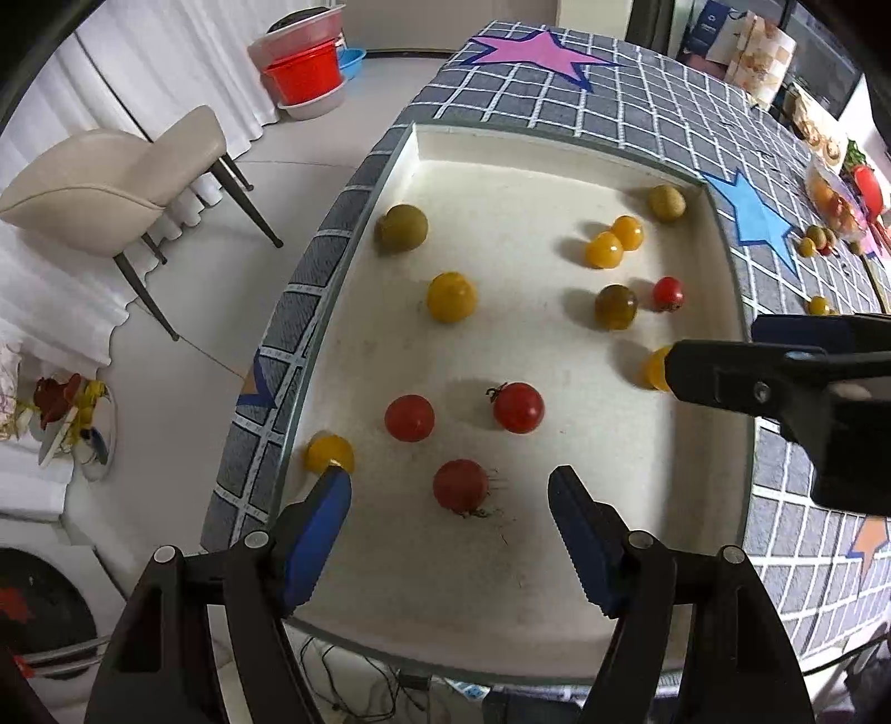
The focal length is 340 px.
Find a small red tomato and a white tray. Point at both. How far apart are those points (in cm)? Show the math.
Small red tomato: pixel (518, 405), depth ~ 13.9 cm
White tray: pixel (487, 597), depth ~ 13.4 cm
Offset in the image plane ~ 9.0 cm
Depth offset = 13.9 - 13.4 = 0.5 cm
Distance = sqrt(offset in the image plane**2 + depth offset**2) = sqrt(9.0**2 + 0.5**2) = 9.0 cm
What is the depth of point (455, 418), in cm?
15.8
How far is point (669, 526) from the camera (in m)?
0.137
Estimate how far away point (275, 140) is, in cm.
108.0
